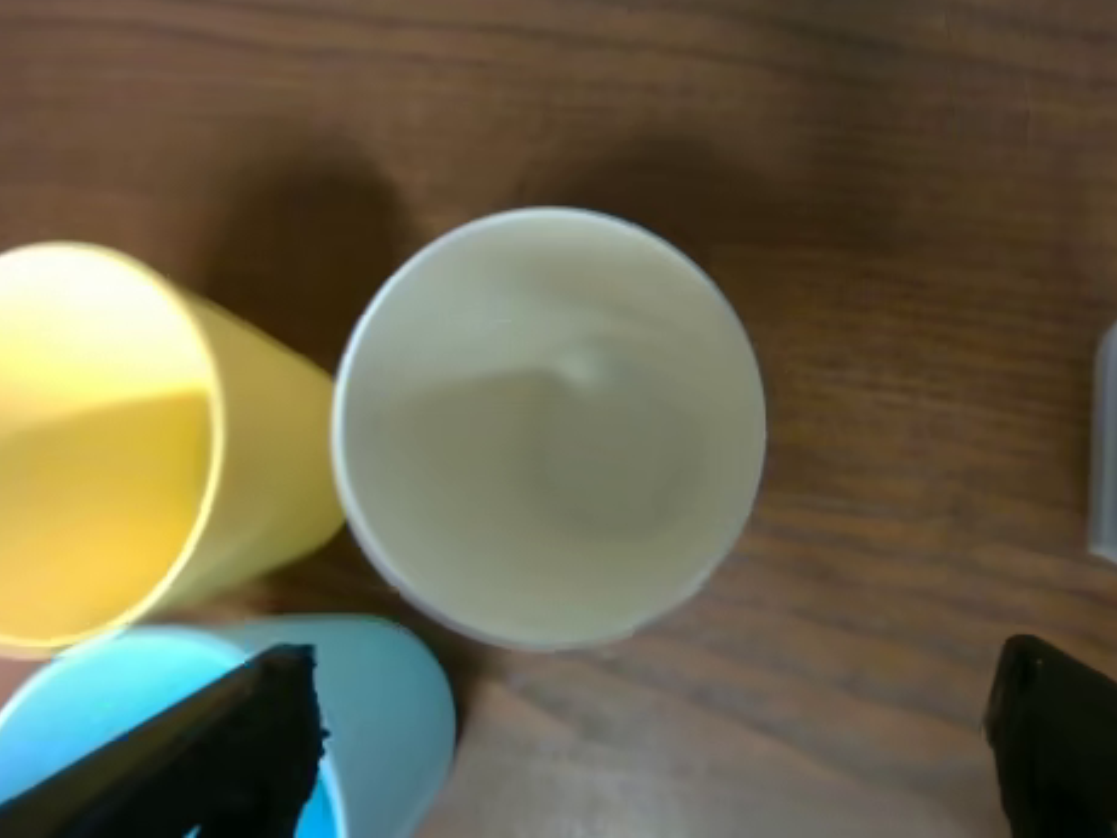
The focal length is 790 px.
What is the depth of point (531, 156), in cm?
23.5
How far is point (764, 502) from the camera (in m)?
0.216
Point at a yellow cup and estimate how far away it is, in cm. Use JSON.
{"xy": [52, 439], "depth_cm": 18.4}
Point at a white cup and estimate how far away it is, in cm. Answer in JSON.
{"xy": [548, 427], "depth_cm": 22.5}
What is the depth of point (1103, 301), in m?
0.212
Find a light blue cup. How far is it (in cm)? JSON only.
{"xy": [386, 708], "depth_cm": 16.8}
